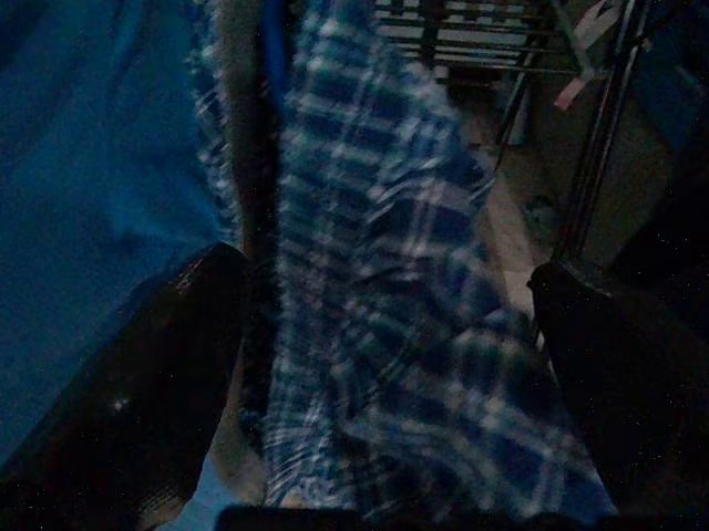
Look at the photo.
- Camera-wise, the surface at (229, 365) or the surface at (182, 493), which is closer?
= surface at (182, 493)
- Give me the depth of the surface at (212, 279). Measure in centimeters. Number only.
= 8.7
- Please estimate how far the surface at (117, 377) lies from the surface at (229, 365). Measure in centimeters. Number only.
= 3.5
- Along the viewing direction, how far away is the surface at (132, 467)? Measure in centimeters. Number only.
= 6.1
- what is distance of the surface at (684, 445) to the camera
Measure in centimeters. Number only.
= 6.2
